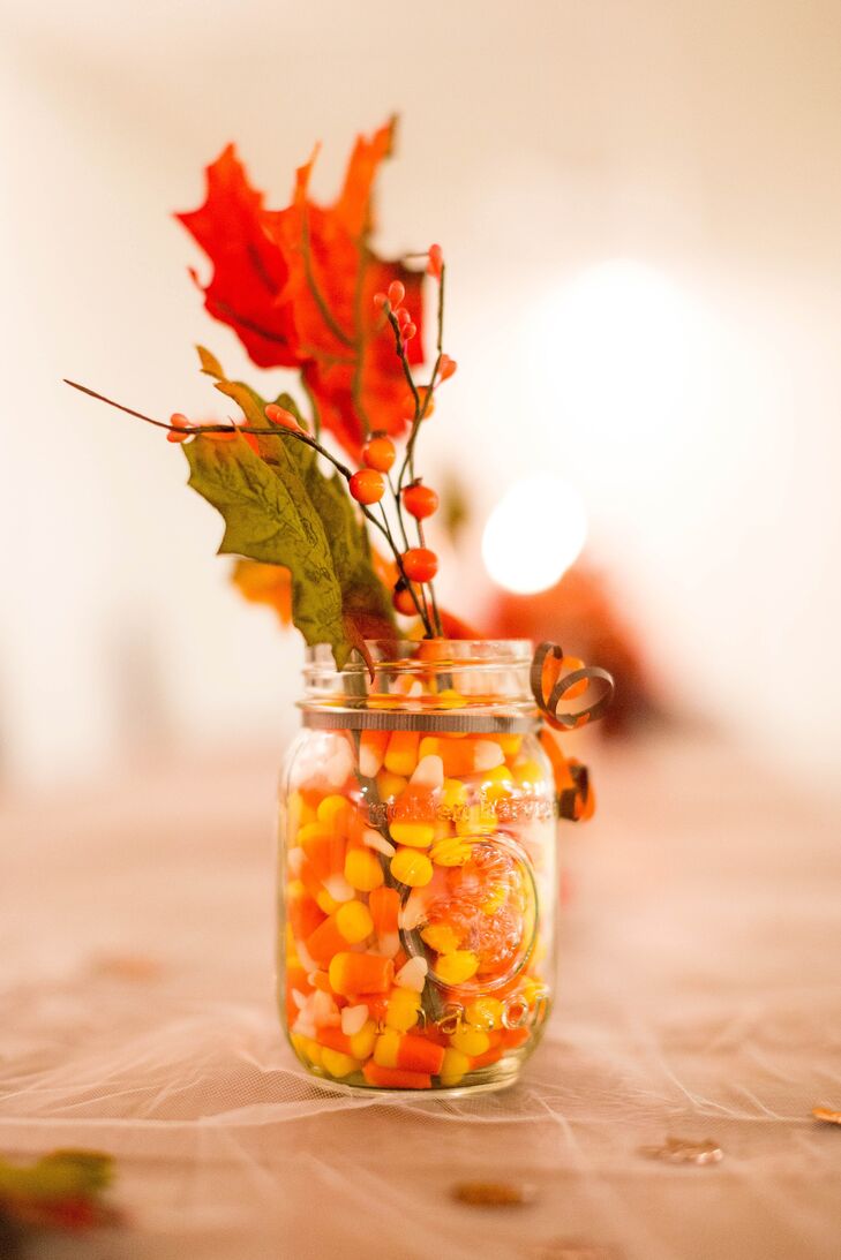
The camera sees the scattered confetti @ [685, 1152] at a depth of 0.47 m.
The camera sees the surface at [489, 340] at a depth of 0.72 m.
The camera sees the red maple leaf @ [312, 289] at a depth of 0.53 m.
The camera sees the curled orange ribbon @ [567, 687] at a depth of 0.52 m.
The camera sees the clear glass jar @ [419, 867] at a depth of 0.48 m.
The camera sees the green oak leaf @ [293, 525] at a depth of 0.48 m.
